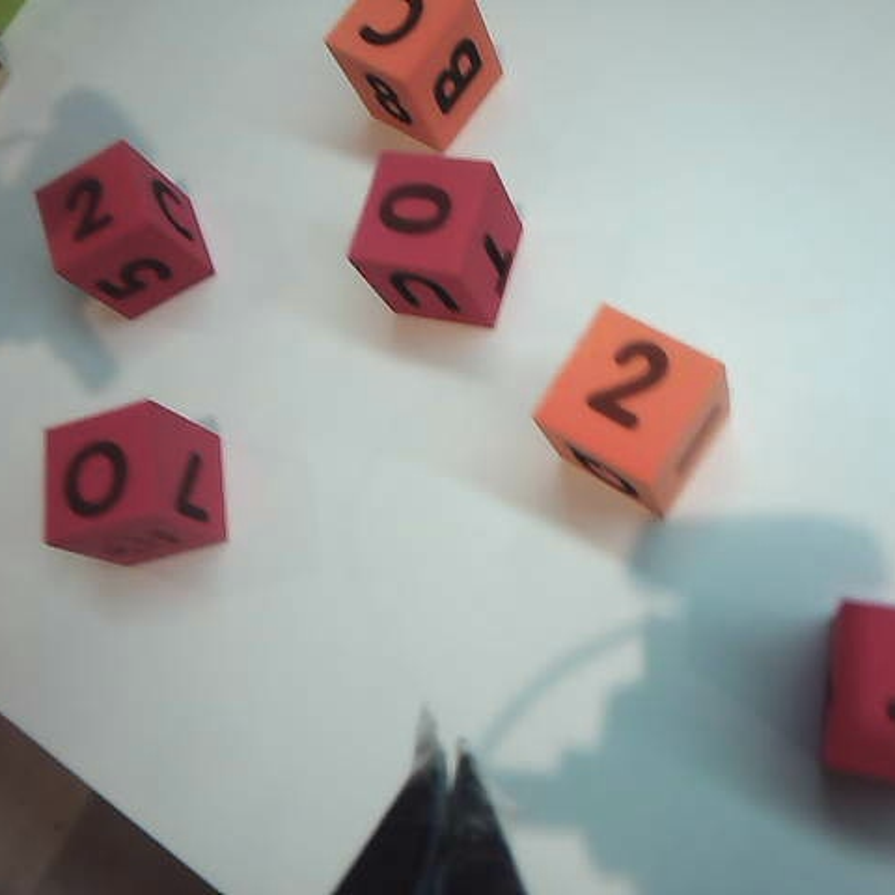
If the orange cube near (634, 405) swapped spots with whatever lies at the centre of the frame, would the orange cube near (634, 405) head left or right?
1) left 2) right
1
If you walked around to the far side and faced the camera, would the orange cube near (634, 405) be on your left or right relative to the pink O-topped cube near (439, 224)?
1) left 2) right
1
